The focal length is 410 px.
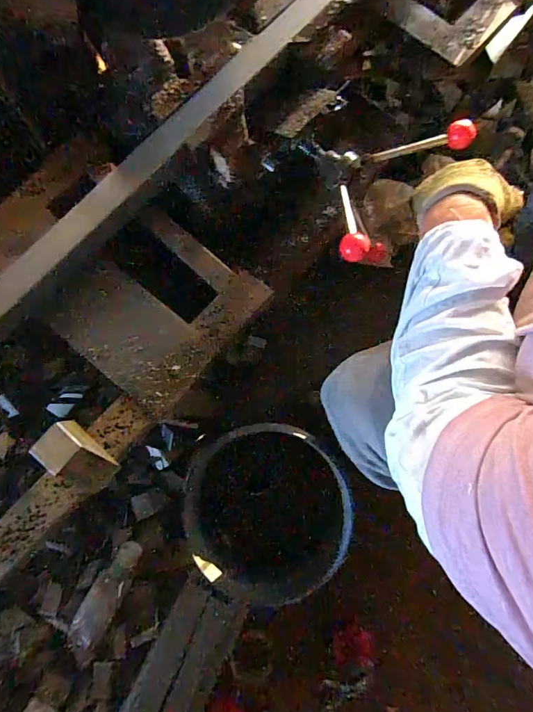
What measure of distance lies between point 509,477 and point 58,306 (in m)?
0.469

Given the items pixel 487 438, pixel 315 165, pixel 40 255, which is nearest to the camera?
pixel 487 438

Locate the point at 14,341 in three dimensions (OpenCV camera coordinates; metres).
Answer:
(-0.288, -0.018, 0.469)

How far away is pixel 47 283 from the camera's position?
468 millimetres

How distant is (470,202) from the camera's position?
39.7cm

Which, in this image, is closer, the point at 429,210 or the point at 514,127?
the point at 429,210

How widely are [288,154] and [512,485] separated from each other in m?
0.464

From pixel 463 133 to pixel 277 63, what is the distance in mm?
251

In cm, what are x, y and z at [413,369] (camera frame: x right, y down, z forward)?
(12.9, 1.1, 36.2)

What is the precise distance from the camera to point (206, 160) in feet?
1.631

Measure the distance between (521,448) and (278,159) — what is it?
0.450 m

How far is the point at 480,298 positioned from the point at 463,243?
0.053m

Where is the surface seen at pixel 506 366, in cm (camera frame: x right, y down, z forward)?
(19.3, 0.7, 33.1)

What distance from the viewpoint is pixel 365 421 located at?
0.450 metres

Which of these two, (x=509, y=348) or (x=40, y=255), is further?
(x=40, y=255)

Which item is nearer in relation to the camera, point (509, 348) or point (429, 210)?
point (509, 348)

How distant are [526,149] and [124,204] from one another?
2.855 feet

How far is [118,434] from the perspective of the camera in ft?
1.584

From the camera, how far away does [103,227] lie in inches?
18.75

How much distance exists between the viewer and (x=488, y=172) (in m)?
0.430

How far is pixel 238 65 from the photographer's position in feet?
1.657

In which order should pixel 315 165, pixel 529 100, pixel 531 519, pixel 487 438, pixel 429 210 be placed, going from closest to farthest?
pixel 531 519 → pixel 487 438 → pixel 429 210 → pixel 315 165 → pixel 529 100

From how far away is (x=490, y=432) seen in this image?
0.236 meters
